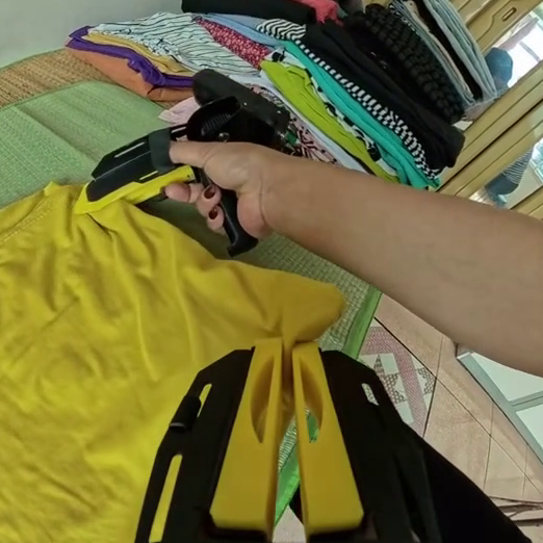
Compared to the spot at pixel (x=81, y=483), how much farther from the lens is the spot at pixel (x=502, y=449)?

123.2 centimetres

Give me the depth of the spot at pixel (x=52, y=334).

24.8 centimetres

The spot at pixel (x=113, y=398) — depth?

23.2 centimetres

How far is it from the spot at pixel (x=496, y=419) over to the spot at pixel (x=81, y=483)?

237.6 centimetres

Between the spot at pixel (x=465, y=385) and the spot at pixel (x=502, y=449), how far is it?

67.6 centimetres

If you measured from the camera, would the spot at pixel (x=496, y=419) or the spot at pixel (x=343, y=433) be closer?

The spot at pixel (x=343, y=433)

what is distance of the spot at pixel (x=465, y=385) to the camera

151.0 centimetres

